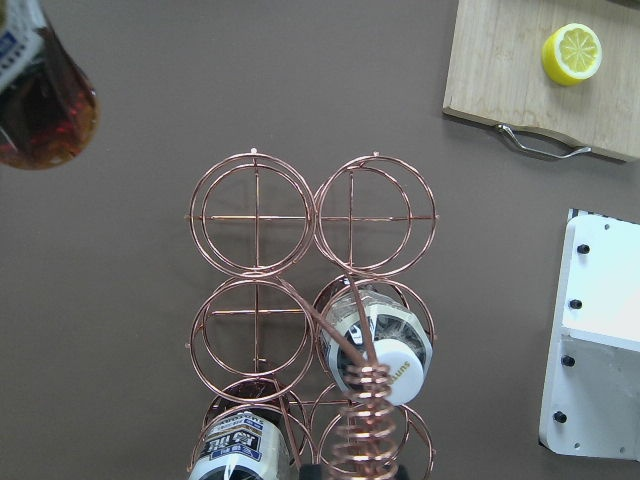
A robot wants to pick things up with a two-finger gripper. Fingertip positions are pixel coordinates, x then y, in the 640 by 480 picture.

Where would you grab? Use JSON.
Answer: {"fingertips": [[277, 178], [294, 157]]}

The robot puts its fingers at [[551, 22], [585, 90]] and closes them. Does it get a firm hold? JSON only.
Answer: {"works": true}

